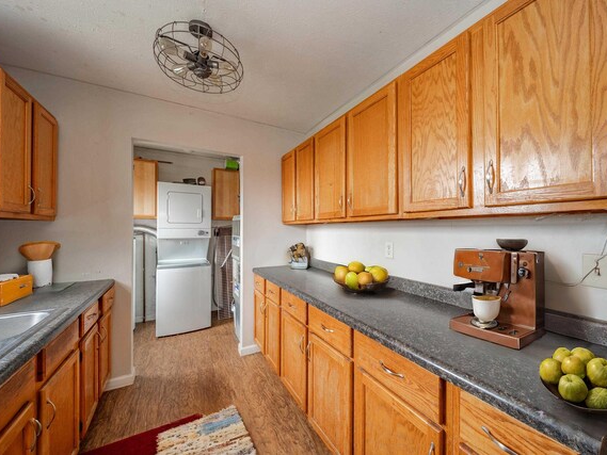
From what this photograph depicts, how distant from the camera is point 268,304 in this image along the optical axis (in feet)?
7.70

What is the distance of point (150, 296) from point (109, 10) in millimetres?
3377

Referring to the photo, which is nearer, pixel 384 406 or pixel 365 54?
pixel 384 406

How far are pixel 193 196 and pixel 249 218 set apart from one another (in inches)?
46.9

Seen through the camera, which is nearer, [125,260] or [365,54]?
[365,54]

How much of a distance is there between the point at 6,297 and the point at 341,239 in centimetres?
223

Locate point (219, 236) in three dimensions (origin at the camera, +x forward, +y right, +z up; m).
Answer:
(3.98, -1.29, -0.13)

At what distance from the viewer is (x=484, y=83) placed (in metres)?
1.00

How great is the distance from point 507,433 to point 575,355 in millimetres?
267

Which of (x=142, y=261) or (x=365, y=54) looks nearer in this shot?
(x=365, y=54)

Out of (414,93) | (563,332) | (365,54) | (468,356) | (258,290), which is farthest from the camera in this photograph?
(258,290)

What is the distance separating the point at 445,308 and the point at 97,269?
2.55m

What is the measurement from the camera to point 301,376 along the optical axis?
171 cm

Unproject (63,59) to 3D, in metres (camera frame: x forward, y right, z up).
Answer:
(1.81, -1.65, 1.16)

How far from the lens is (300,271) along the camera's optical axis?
2565 mm

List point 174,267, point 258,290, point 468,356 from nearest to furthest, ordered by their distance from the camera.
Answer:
point 468,356 < point 258,290 < point 174,267

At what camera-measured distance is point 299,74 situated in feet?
6.27

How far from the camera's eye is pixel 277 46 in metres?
1.62

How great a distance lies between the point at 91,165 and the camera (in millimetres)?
2110

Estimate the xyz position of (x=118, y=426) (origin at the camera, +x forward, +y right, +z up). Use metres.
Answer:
(1.74, -1.23, -1.33)

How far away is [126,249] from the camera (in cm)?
221

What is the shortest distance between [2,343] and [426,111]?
2.03 m

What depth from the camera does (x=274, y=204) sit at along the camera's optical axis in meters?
2.86
